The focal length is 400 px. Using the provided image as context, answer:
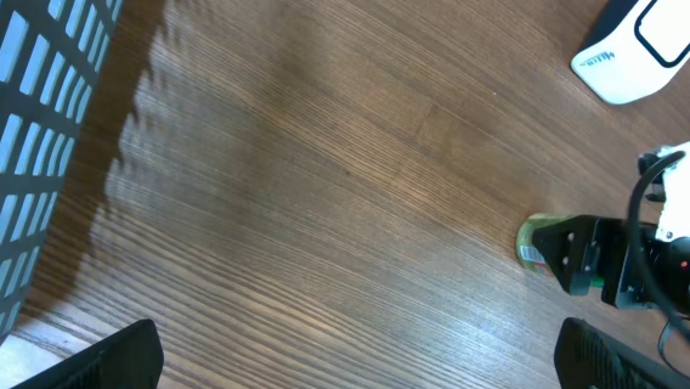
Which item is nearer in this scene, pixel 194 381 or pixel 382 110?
pixel 194 381

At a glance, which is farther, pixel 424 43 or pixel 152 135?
pixel 424 43

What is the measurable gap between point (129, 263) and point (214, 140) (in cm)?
11.9

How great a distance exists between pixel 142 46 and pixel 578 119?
1.475 feet

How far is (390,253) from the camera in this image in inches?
14.89

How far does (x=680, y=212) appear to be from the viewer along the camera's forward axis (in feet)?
0.911

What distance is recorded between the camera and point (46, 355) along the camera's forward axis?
0.988 ft

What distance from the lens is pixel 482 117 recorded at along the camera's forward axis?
1.338ft

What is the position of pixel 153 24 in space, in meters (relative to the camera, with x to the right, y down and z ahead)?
(-0.154, -0.136, 0.323)

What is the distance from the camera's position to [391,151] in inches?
14.93

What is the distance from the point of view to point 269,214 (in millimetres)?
347

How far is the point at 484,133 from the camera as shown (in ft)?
1.337

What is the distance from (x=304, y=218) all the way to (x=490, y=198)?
19.8 centimetres

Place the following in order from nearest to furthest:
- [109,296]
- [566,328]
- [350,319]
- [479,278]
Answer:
[566,328] → [109,296] → [350,319] → [479,278]

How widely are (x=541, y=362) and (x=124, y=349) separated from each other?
0.462 metres

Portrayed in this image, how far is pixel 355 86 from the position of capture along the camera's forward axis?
1.213 feet

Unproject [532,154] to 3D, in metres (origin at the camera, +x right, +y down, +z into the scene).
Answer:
(0.206, -0.043, 0.425)

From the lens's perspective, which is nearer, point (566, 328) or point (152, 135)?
point (566, 328)

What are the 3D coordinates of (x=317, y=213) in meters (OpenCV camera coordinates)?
(-0.024, 0.017, 0.359)

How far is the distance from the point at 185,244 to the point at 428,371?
0.262 meters

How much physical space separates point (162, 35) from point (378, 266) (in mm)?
271

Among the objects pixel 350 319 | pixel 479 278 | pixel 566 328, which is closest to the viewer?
pixel 566 328

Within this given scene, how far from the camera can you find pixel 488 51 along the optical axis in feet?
1.346
